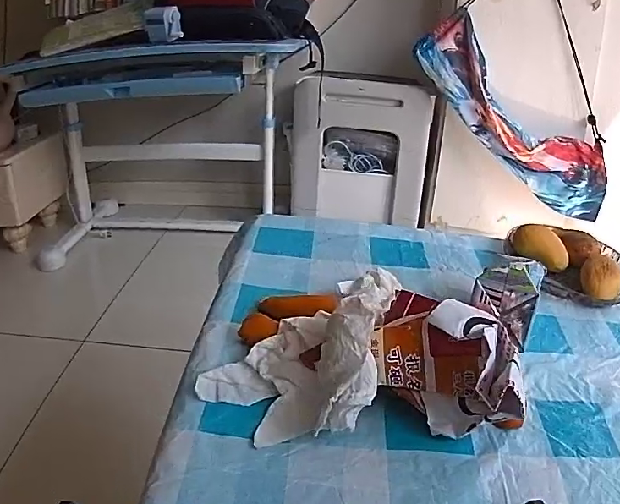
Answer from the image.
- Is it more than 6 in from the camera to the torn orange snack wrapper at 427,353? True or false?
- True.
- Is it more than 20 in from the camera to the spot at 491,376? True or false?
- False.
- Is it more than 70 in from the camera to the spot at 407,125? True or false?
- False.
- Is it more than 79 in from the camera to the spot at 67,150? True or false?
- False.
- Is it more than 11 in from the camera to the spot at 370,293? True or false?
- True.
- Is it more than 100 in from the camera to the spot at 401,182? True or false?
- False.
